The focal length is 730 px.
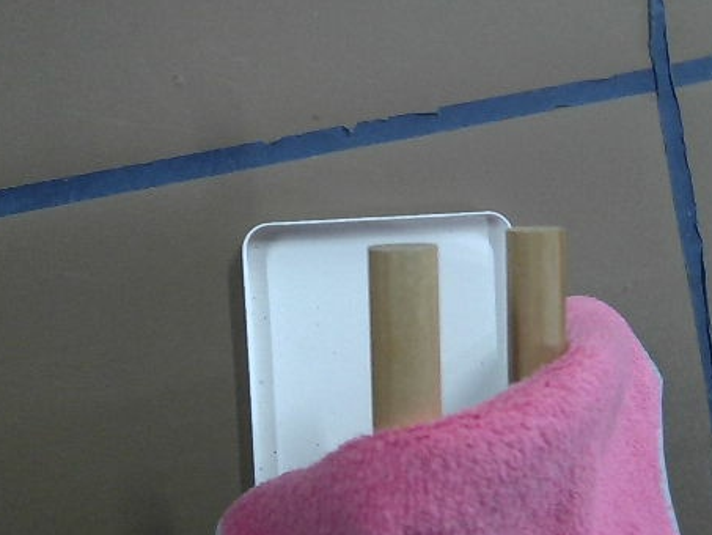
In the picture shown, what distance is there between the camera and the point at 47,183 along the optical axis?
27.3cm

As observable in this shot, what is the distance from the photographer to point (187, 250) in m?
0.282

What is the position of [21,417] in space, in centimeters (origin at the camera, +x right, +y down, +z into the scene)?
(-12.6, 5.7, 27.8)

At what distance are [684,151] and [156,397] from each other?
238mm

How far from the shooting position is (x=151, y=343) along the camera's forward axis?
0.283 m

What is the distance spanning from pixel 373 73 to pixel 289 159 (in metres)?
0.048

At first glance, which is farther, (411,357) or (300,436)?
(300,436)

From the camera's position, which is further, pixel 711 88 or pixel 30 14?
pixel 711 88

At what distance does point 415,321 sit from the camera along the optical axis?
151mm

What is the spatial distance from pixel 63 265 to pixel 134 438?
2.82 inches

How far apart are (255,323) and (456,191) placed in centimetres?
9.6

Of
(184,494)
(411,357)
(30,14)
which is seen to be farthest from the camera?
(184,494)

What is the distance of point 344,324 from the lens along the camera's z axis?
0.956 ft

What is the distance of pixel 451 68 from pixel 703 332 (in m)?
0.157

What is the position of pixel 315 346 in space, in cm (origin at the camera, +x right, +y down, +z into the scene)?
(-1.6, 3.1, 29.0)

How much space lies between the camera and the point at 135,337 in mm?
282

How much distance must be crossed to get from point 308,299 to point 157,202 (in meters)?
0.069

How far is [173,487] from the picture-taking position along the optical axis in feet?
0.947

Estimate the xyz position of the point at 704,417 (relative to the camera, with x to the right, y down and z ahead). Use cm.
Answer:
(15.1, 6.5, 31.9)

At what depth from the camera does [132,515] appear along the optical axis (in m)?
0.287

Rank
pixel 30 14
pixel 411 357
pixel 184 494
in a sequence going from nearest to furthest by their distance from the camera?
pixel 411 357 < pixel 30 14 < pixel 184 494

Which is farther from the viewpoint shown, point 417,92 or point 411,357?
point 417,92

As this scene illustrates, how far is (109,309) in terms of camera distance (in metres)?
0.280
